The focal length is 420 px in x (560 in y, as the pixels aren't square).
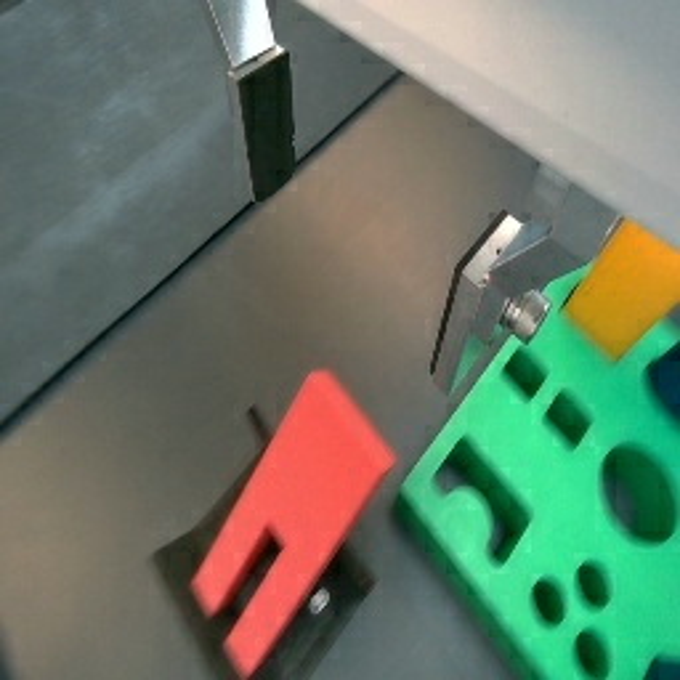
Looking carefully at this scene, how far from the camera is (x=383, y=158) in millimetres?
467

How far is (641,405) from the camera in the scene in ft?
1.022

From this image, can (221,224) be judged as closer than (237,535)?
No

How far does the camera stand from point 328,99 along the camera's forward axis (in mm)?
468

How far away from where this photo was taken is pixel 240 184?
432 mm

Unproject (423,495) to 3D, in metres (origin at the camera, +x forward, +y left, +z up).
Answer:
(0.291, -0.064, -0.082)

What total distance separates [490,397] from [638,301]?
0.360 ft

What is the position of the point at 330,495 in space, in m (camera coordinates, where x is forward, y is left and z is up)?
(0.246, 0.001, -0.069)

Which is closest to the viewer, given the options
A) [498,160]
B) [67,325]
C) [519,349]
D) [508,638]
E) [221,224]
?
[508,638]

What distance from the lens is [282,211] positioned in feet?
1.453

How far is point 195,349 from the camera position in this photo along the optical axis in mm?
389

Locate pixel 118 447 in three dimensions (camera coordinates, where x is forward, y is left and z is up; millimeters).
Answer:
(357, 186, -70)

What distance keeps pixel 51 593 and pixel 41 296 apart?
0.613ft

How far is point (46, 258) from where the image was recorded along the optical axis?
1.189 ft

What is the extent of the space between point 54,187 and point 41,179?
0.010m

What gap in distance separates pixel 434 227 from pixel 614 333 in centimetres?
18.4

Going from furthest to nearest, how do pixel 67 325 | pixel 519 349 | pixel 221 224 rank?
pixel 221 224 > pixel 67 325 > pixel 519 349

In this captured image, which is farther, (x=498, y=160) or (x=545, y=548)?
(x=498, y=160)

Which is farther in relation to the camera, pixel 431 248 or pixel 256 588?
pixel 431 248

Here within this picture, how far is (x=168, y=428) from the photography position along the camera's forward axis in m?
0.363

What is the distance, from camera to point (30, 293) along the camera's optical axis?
14.16 inches

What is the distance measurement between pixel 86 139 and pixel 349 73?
0.281 m

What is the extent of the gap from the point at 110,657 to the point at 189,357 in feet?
0.612
